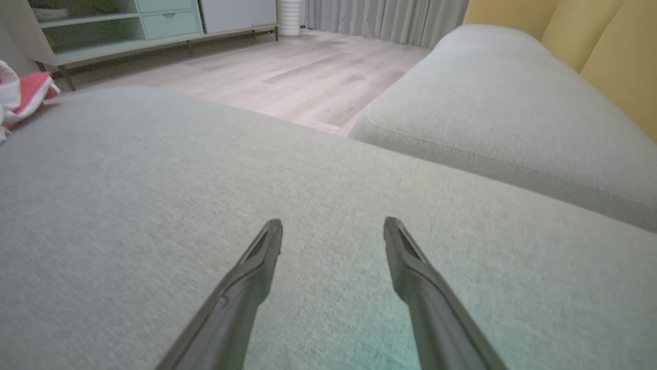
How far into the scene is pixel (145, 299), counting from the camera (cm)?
12.7
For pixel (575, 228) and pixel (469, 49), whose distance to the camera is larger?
pixel (469, 49)
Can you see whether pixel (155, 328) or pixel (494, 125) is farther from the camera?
pixel (494, 125)
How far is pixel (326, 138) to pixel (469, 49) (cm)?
88.3
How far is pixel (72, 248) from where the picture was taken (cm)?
14.9
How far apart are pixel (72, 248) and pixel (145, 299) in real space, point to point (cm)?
7.0
